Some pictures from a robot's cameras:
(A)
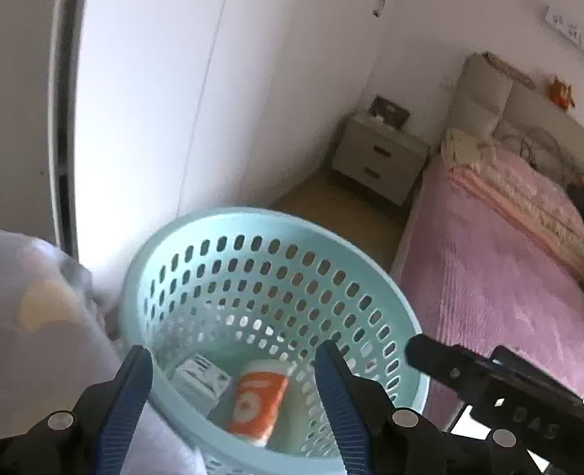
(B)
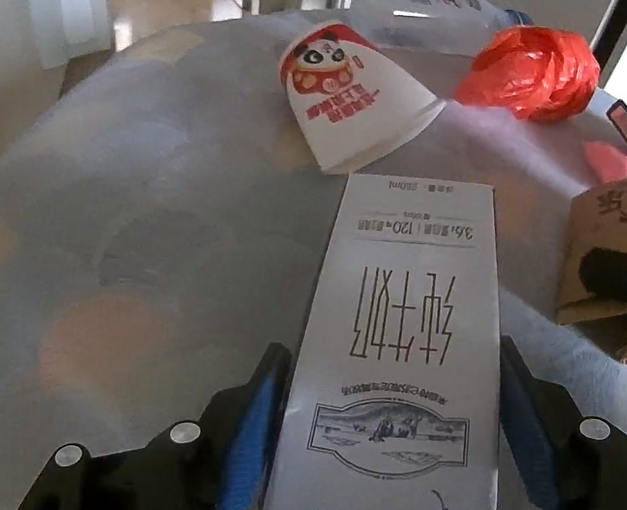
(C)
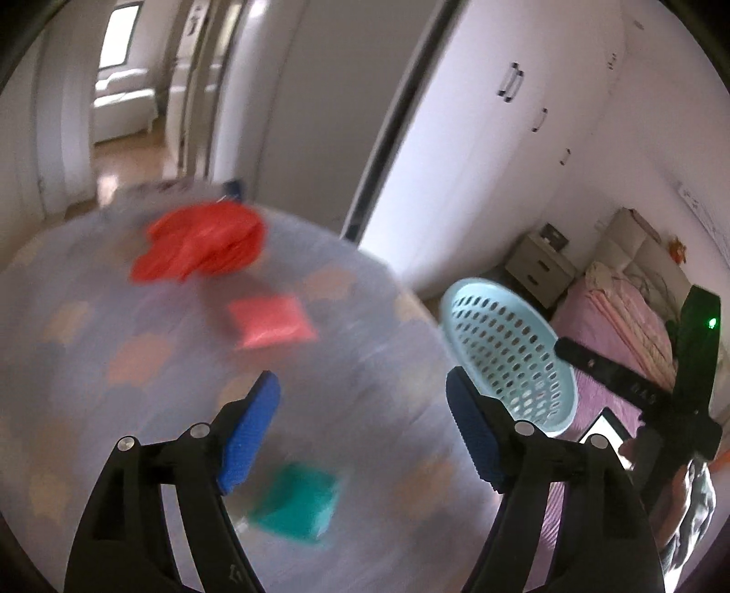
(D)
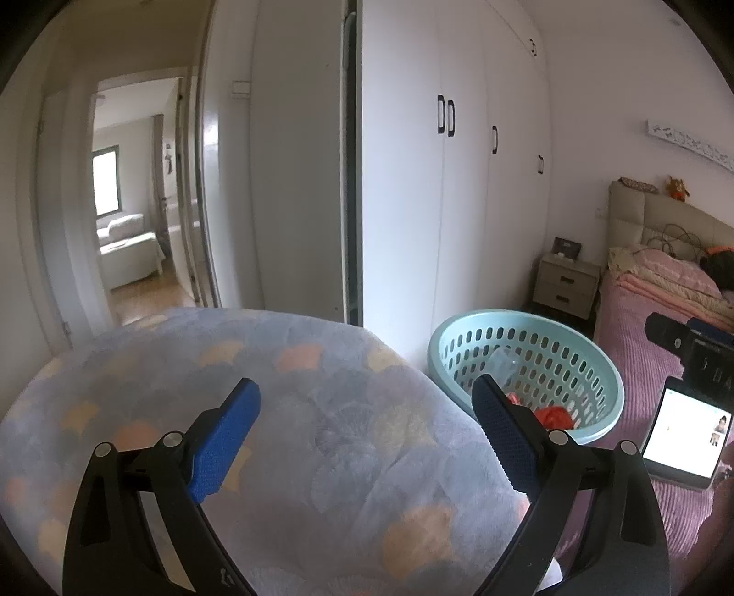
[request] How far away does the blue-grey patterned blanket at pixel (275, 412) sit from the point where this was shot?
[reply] Along the camera's viewing axis, the blue-grey patterned blanket at pixel (275, 412) is 22 cm out.
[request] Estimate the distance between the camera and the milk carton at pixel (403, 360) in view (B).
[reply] The milk carton at pixel (403, 360) in view (B) is at a depth of 10 cm.
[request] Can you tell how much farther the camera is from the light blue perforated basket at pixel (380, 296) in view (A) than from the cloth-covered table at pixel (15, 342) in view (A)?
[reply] Relative to the cloth-covered table at pixel (15, 342) in view (A), the light blue perforated basket at pixel (380, 296) in view (A) is further back by 21 cm.
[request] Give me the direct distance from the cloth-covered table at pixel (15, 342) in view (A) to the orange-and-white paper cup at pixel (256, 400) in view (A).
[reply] A string stretched from the cloth-covered table at pixel (15, 342) in view (A) to the orange-and-white paper cup at pixel (256, 400) in view (A) would measure 33 cm.
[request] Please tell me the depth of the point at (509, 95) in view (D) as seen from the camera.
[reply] Along the camera's viewing axis, the point at (509, 95) in view (D) is 95 cm out.
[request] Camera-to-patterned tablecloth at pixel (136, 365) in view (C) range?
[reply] The range from the camera to the patterned tablecloth at pixel (136, 365) in view (C) is 14 cm.
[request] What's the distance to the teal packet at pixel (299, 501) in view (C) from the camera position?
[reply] Along the camera's viewing axis, the teal packet at pixel (299, 501) in view (C) is 12 cm out.
